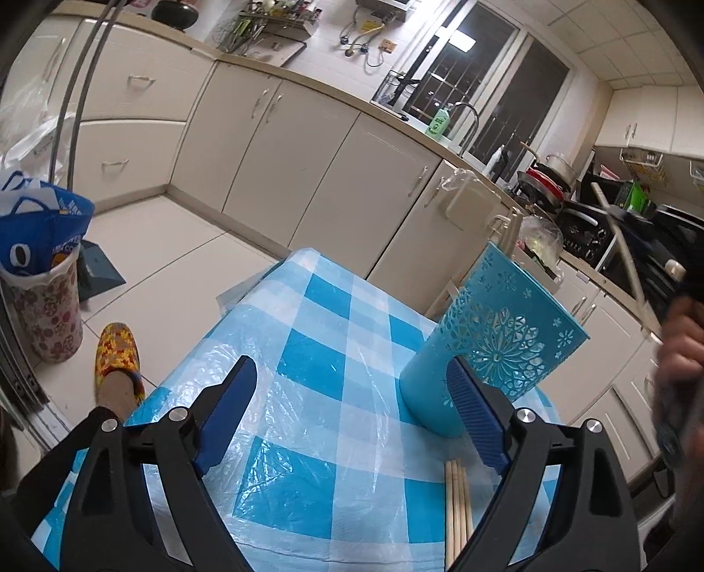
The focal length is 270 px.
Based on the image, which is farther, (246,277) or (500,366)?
(246,277)

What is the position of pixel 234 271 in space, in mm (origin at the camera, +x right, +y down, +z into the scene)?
(-451, -57, 991)

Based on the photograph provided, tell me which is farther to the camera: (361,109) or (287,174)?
(287,174)

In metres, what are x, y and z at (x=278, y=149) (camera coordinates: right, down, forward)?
(-0.300, -0.570, 1.006)

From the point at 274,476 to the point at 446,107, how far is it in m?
1.864

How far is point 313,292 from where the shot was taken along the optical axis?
0.305m

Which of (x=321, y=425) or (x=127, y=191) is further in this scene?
(x=127, y=191)

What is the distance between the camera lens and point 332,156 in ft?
3.289

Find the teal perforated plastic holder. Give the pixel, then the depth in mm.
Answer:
[497, 348], 174 mm

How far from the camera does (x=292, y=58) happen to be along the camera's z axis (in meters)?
1.208

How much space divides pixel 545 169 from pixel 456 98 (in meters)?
0.720

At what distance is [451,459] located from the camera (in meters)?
0.198

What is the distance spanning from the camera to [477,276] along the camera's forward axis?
20.1 centimetres

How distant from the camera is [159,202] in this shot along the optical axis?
104.5cm

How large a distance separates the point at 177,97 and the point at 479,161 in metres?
1.734

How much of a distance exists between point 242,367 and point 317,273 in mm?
251

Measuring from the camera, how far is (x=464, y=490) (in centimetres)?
16.8

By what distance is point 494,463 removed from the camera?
0.202 ft
